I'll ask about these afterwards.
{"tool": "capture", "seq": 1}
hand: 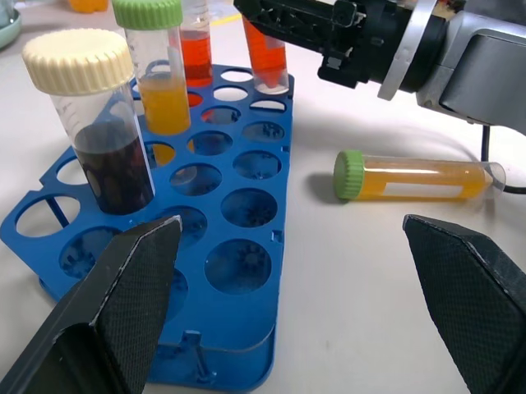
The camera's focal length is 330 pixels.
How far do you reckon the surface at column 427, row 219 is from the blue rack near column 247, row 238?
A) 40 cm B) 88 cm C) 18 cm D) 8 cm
D)
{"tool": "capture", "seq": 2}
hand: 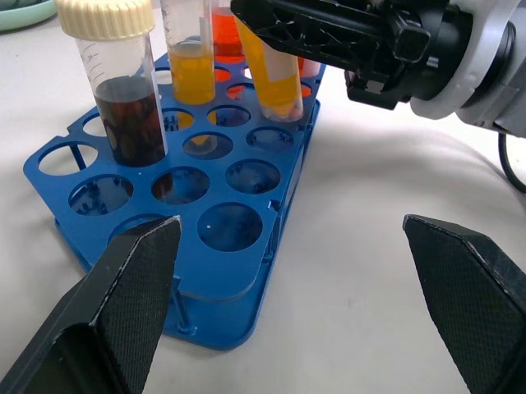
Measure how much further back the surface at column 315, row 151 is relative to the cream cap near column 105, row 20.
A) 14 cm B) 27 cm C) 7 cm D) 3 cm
A)
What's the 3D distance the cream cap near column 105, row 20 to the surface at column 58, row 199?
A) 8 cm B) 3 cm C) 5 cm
A)
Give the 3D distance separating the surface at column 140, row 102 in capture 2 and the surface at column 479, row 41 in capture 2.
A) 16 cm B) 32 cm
A)
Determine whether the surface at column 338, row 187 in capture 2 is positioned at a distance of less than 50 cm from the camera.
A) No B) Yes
B)
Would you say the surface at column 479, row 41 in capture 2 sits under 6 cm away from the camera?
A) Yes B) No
B)
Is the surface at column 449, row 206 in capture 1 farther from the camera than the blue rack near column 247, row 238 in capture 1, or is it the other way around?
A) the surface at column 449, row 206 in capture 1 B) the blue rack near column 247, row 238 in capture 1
A)
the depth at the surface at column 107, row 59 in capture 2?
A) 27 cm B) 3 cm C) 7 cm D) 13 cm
D)
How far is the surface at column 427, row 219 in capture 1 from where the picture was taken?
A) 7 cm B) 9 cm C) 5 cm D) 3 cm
B)
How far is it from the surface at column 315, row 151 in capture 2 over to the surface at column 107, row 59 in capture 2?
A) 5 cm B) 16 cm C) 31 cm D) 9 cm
B)
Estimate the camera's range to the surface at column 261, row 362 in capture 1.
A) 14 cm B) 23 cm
A)
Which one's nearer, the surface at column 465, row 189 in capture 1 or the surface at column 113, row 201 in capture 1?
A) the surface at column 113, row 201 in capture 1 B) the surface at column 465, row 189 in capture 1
A)
